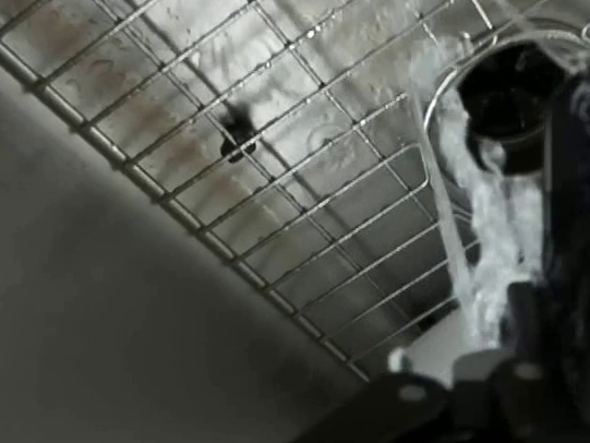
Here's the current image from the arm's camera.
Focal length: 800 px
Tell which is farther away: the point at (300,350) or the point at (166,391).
The point at (300,350).
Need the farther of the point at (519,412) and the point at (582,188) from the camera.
The point at (582,188).
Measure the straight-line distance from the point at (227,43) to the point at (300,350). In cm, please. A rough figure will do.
About 20 cm.
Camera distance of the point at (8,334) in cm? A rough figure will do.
About 33 cm.
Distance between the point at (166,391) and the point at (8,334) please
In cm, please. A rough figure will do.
About 8 cm.
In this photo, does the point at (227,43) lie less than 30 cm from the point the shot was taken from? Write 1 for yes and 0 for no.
0
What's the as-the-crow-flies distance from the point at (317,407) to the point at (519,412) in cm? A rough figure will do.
About 39 cm.
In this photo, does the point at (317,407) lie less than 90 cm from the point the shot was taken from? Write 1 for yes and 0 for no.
1
